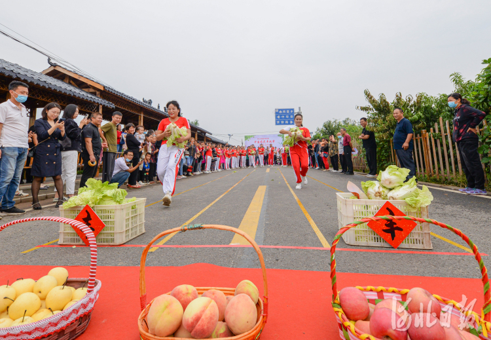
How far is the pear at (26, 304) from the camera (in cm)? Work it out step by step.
Edges: (10, 318), (37, 295)
True size ≈ 18.5 cm
Size in the image = sqrt((37 - 10)^2 + (318 - 295)^2) = 35 px
Focal length ≈ 240 px
Depth = focal length * true size / size in the image = 240 * 18.5 / 35 = 126.9 cm
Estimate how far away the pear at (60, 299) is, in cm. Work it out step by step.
Edges: (45, 298), (72, 298)
True size ≈ 14.6 cm
Size in the image = 72 - 45 = 27 px
Depth = focal length * true size / size in the image = 240 * 14.6 / 27 = 129.8 cm
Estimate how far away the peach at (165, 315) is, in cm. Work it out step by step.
Edges: (165, 294), (165, 336)
True size ≈ 19.4 cm
Size in the image = 336 - 294 = 42 px
Depth = focal length * true size / size in the image = 240 * 19.4 / 42 = 110.9 cm
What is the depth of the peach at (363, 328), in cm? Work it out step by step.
Edges: (355, 327), (369, 327)
True size ≈ 6.9 cm
Size in the image = 369 - 355 = 14 px
Depth = focal length * true size / size in the image = 240 * 6.9 / 14 = 118.3 cm
